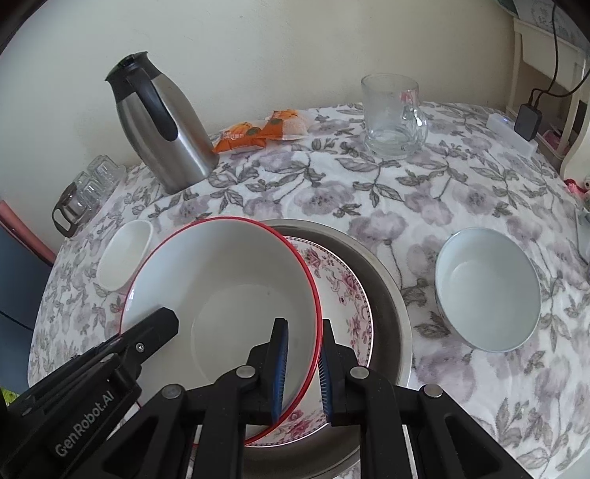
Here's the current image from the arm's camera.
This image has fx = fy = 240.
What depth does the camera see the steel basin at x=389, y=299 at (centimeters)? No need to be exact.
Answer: It's roughly 16 cm from the lens.
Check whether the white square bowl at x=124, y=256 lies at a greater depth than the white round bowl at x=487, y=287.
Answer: Yes.
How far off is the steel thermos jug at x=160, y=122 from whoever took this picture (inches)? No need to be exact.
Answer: About 11 in.
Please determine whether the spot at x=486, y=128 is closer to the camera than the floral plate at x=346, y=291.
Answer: No.
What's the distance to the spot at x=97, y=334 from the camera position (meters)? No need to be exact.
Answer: Looks like 0.28 m.
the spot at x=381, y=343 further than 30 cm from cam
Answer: No.
